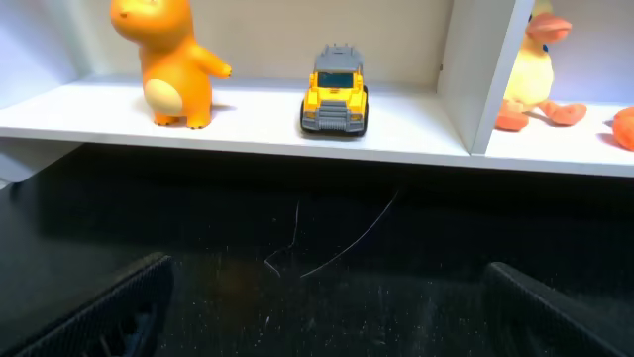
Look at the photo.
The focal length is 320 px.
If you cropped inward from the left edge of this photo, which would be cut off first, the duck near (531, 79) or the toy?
the toy
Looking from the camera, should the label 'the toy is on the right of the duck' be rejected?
yes
